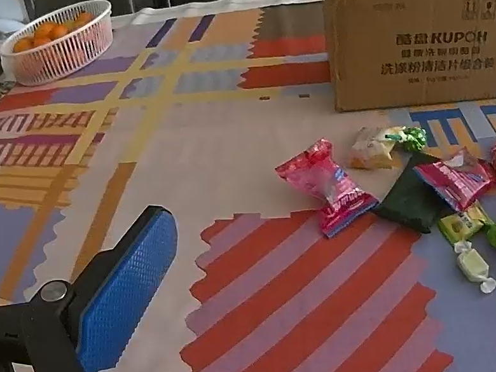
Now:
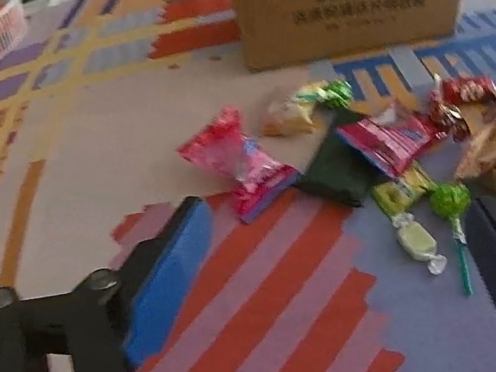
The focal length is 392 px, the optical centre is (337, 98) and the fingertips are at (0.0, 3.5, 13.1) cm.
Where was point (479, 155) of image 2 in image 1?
out of view
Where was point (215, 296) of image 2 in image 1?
[294, 295]
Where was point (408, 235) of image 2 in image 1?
[466, 259]
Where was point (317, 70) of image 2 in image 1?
[396, 116]
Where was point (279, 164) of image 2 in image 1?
[361, 191]
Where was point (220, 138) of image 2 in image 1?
[314, 164]
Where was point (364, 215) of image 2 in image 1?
[430, 241]
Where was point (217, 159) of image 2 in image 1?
[309, 181]
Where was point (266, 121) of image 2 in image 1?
[352, 155]
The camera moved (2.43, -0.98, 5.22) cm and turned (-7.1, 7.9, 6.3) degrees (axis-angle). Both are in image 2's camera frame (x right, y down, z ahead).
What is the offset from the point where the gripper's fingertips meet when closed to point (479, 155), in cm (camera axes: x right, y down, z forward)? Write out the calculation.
Match in image 1: out of view, so can't triangulate
Estimated depth ≈ 25.5 cm
Right of the camera ≈ 9.8 cm
Down from the camera ≈ 3.9 cm
From the fingertips = (right, down, depth) - fingertips = (9.8, 3.9, 25.5) - (0.0, 3.5, 13.1) = (9.8, 0.4, 12.4) cm
Between the fingers? no
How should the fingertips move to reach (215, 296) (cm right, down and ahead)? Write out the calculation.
Match in image 1: (294, 295)
Lens distortion: too large to triangulate
Estimated depth ≈ 21.4 cm
Right of the camera ≈ -7.6 cm
Down from the camera ≈ 12.4 cm
From the fingertips = (right, down, depth) - fingertips = (-7.6, 12.4, 21.4) - (0.0, 3.5, 13.1) = (-7.6, 8.9, 8.3) cm
Between the fingers? no
